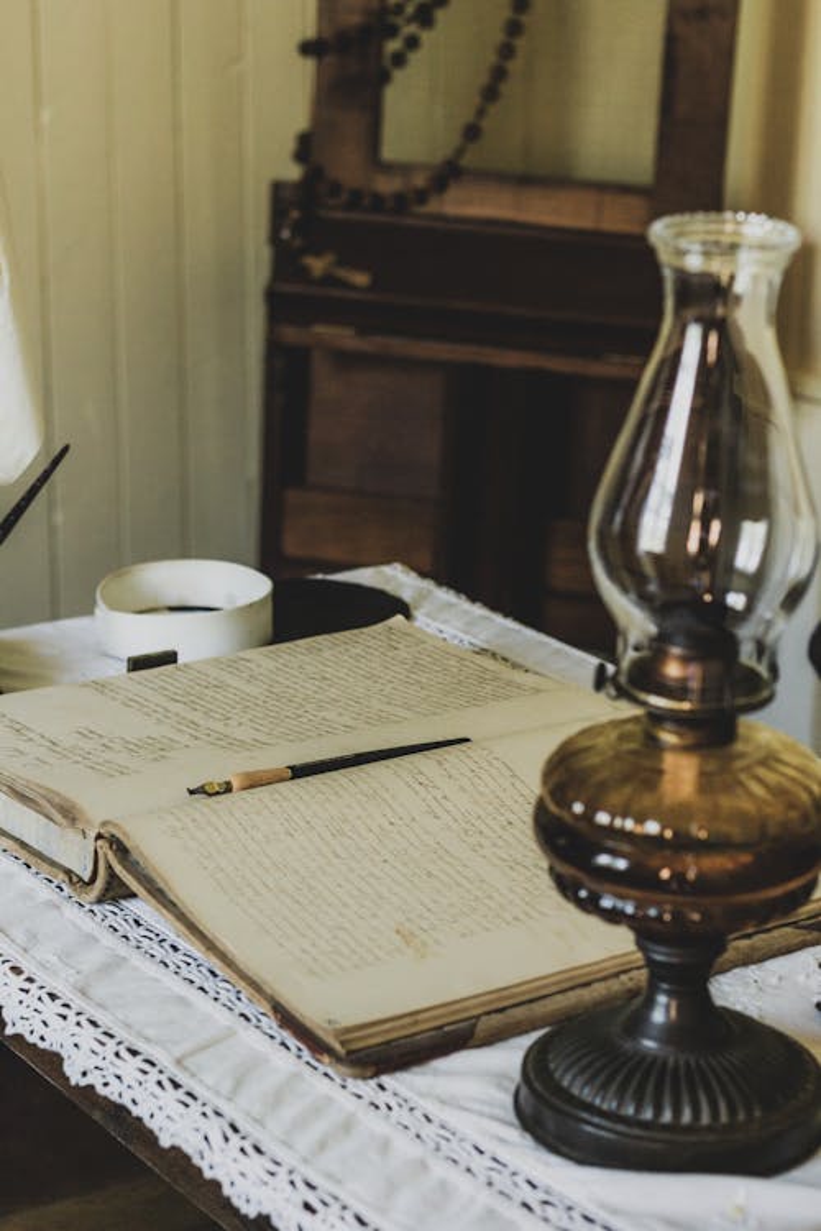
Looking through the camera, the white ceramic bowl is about 2.07 meters away.
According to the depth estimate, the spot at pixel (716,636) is 1.39 meters from the camera.
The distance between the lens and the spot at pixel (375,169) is 2.93 meters.
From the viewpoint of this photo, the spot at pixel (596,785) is 1.39 meters away.
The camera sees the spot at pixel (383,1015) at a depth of 1.47 meters.
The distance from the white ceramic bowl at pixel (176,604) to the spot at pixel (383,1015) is 0.65 meters.
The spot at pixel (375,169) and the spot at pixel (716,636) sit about 1.62 meters from each other.
